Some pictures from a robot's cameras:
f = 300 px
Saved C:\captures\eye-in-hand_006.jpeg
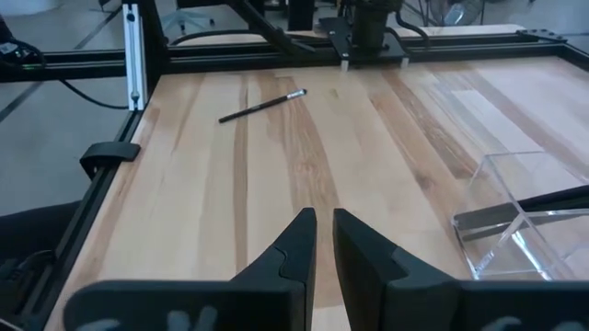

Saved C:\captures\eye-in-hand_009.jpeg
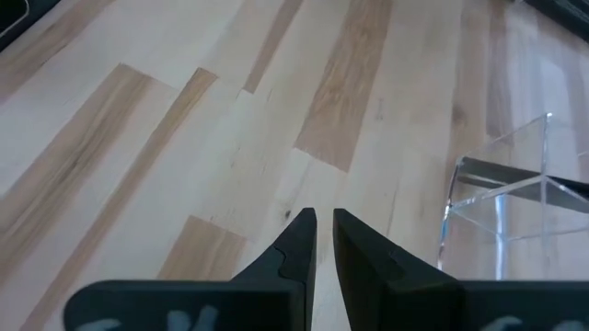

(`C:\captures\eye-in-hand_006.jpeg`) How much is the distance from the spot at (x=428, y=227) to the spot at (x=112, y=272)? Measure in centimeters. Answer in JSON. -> {"estimate_cm": 27.1}
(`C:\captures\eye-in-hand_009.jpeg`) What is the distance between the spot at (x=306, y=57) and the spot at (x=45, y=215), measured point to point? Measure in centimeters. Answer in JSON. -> {"estimate_cm": 21.0}
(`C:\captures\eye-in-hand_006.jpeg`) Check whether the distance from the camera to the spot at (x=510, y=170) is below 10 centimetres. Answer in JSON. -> {"estimate": false}
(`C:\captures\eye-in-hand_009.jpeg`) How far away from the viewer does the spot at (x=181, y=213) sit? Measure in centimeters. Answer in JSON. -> {"estimate_cm": 17.7}
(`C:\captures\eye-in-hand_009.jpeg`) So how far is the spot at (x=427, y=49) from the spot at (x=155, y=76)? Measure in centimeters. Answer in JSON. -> {"estimate_cm": 27.0}
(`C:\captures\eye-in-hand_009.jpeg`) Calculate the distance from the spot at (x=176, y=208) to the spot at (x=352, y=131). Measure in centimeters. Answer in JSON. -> {"estimate_cm": 14.4}
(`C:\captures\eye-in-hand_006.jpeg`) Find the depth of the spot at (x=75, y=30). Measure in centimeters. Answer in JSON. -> {"estimate_cm": 294.9}
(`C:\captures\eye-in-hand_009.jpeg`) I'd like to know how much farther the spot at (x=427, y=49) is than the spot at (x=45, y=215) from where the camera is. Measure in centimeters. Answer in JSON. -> {"estimate_cm": 16.2}
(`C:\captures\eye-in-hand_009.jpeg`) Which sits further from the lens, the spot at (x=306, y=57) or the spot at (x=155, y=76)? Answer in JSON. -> {"estimate": "spot at (x=306, y=57)"}
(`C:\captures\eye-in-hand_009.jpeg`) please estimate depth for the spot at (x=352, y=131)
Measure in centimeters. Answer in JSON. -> {"estimate_cm": 24.3}
